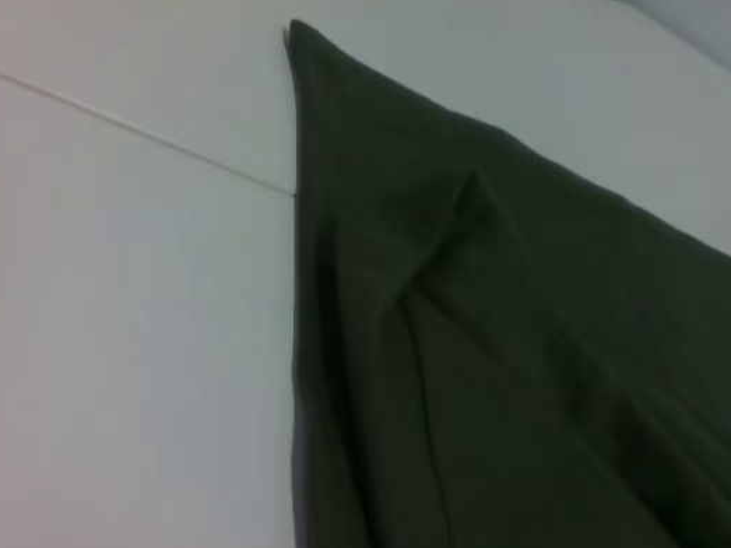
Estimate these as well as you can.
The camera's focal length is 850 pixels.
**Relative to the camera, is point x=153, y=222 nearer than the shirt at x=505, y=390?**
Yes.

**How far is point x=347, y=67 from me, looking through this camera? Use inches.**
17.6 inches, roughly.

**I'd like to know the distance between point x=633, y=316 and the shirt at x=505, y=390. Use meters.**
Around 0.146 meters.

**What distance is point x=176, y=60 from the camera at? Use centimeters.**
About 37.0 centimeters from the camera.

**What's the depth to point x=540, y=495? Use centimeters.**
30.9 centimeters from the camera.

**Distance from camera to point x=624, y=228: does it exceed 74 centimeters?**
No.

